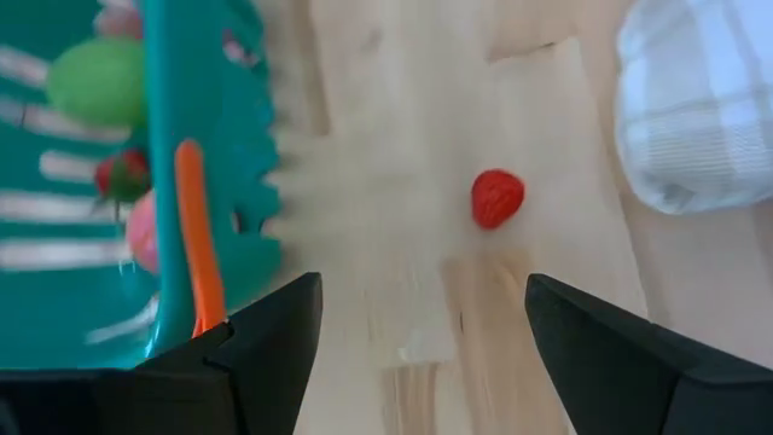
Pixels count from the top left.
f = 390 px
Which side edge of the image, left or right, would the basket at <198, 181> reach first if pushed sideways along the shortest route out?
(a) left
(b) right
(a) left
After a quarter turn to the left, which edge would the basket at <198, 181> be closer to, the bottom or top?
(a) bottom
(b) top
(a) bottom
